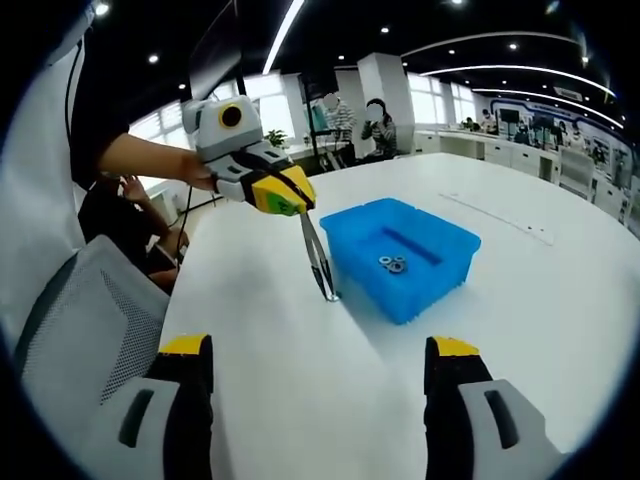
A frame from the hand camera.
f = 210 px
The container located at 430,275 lies at a distance from the spot at pixel 301,105 of about 4.72 metres.
By my estimate, the container located at 430,275 is 0.15 metres from the camera.
The camera is separated from the spot at pixel 468,322 by 0.15 metres.
Of the spot at pixel 337,294 and the spot at pixel 394,99, the more remote from the camera is the spot at pixel 394,99.
The estimated depth of the spot at pixel 301,105 from the camera is 3.78 metres.
